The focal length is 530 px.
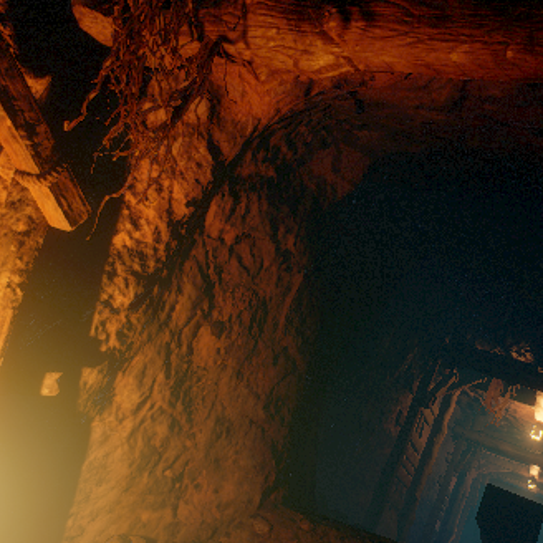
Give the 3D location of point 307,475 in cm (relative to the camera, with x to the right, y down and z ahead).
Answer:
(48, 266, 666)

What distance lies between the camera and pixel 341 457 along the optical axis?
940 centimetres

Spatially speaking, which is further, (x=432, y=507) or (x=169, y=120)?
(x=432, y=507)

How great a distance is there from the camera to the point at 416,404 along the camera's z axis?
10216 mm

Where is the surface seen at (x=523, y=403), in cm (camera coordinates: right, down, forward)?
(585, 306, 1151)

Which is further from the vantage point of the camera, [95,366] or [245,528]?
[245,528]

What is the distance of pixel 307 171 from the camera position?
564cm

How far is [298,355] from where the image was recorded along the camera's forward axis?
633 centimetres

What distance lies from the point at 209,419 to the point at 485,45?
4.61 metres

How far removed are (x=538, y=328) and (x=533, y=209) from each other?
3.54 metres

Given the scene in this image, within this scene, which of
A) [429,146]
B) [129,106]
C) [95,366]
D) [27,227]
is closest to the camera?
[129,106]

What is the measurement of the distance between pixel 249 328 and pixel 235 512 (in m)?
2.03

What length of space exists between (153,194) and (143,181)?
12 centimetres

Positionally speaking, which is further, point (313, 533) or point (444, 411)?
point (444, 411)

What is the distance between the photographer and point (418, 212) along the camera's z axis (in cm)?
783

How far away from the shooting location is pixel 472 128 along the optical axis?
4.51m

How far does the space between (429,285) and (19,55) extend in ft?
26.2

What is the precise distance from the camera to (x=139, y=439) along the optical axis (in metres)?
4.96

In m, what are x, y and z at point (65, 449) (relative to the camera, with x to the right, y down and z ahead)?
(-1.67, 1.48, 4.45)

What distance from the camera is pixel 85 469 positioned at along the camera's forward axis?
15.5 feet

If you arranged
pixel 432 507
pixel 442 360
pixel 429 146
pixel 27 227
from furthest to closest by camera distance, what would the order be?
pixel 432 507
pixel 442 360
pixel 429 146
pixel 27 227

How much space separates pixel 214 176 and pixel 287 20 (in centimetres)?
197

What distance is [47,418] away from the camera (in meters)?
4.00
